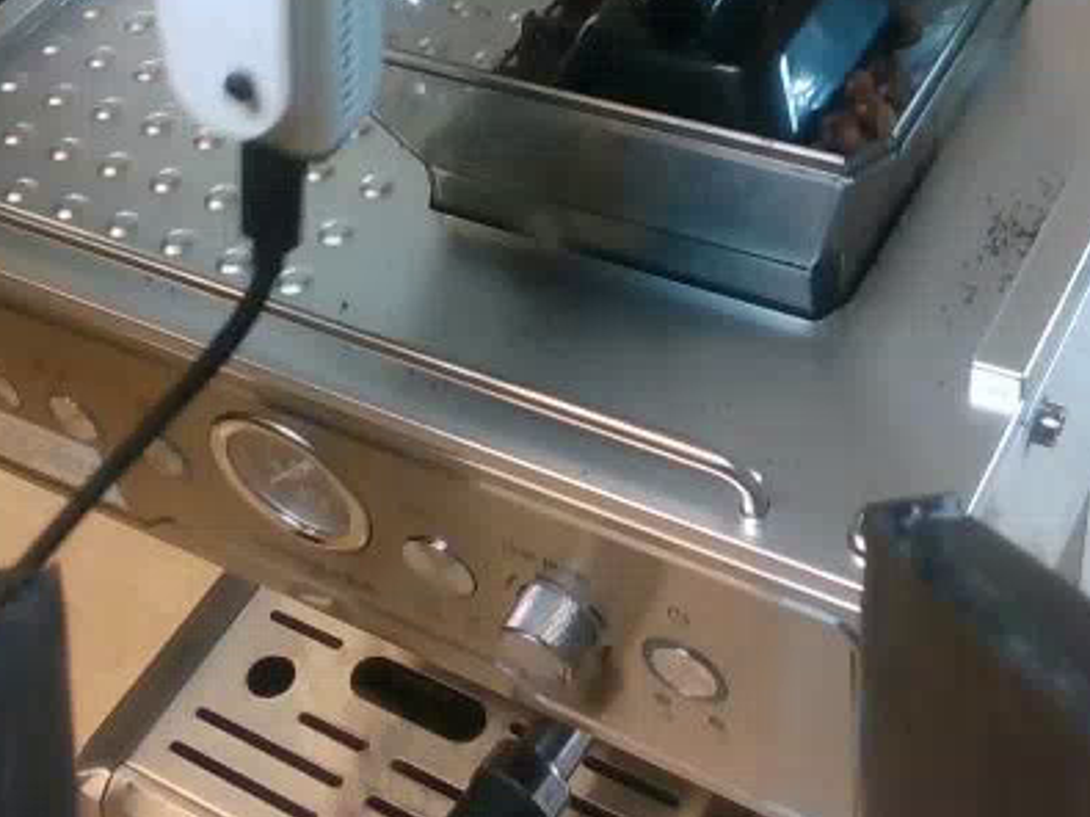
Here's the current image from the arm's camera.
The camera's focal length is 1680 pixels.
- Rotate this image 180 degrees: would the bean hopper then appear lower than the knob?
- yes
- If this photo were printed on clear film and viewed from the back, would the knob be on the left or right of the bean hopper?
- right
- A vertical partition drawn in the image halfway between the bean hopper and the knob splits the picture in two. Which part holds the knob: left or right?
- left
